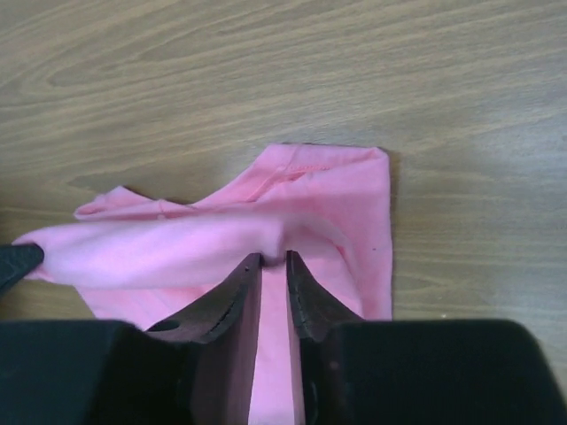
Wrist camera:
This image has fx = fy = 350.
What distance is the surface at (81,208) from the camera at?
about 296 millimetres
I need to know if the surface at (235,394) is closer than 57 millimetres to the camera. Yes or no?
no
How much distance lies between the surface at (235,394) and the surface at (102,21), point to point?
about 312 millimetres
